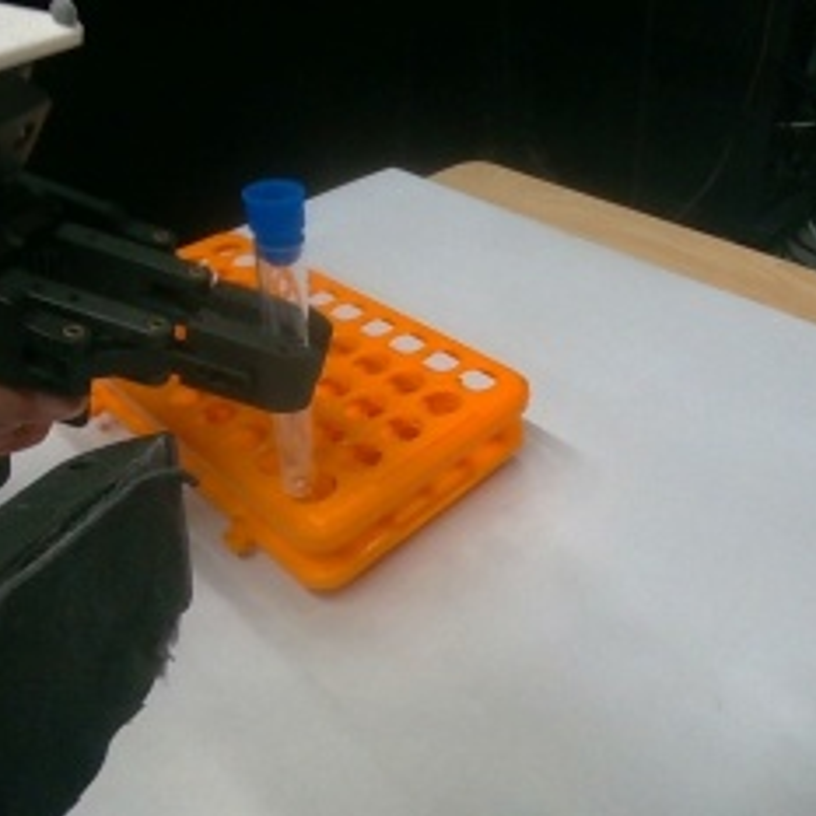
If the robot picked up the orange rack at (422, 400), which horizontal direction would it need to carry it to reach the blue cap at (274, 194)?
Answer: Left
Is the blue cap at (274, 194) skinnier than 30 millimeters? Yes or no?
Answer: Yes
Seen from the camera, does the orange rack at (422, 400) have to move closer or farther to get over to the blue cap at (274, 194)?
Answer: Closer
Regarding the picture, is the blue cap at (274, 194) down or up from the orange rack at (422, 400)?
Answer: Up
